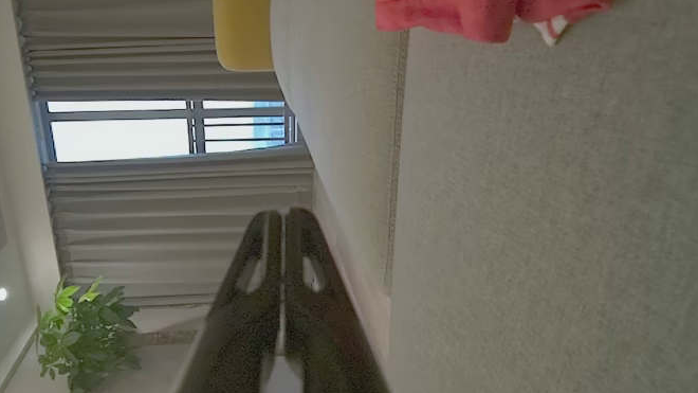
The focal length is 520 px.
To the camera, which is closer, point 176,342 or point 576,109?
point 576,109

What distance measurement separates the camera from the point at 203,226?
4.054m

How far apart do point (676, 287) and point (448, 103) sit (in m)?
0.166

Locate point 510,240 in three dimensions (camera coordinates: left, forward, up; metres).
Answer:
(-0.067, 0.232, -0.019)

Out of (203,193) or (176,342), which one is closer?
(176,342)

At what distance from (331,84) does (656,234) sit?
627 mm

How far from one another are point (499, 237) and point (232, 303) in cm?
18.5

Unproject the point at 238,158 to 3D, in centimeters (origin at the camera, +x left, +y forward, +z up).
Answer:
(84.4, 389.8, 29.2)

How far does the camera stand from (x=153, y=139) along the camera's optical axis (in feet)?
12.683

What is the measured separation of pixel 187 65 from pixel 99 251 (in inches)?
66.11

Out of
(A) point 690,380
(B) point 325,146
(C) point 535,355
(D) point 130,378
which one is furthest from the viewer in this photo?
(D) point 130,378

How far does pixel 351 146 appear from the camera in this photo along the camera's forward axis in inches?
26.89

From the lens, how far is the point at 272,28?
7.886 feet

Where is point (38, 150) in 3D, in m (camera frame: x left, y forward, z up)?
(2.264, 3.530, 0.332)

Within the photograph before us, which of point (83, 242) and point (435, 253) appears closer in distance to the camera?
point (435, 253)

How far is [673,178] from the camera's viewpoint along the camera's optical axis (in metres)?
0.153

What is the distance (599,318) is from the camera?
18.2 cm

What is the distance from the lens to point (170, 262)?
4.108m

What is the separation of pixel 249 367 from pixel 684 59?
14.2 cm

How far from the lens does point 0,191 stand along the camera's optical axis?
11.691 feet

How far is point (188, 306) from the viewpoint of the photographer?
427.0 centimetres

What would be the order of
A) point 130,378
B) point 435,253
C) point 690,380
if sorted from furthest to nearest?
point 130,378 > point 435,253 > point 690,380

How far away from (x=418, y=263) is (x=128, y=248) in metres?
4.100
